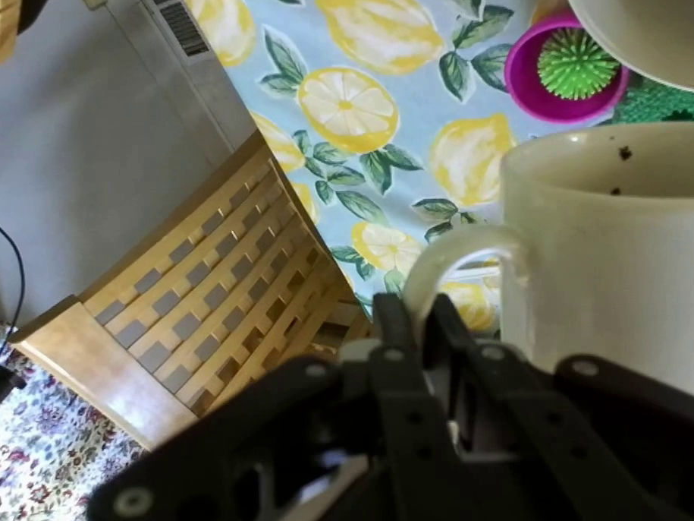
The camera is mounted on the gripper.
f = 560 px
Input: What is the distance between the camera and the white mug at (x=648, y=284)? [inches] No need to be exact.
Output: The depth is 5 inches.
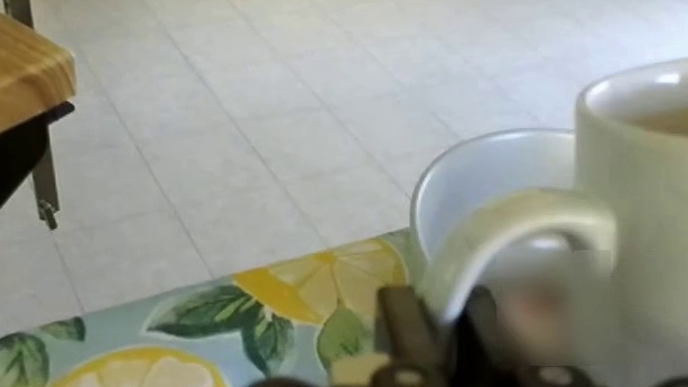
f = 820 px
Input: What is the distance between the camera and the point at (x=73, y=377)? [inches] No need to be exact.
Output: The depth is 12 inches.
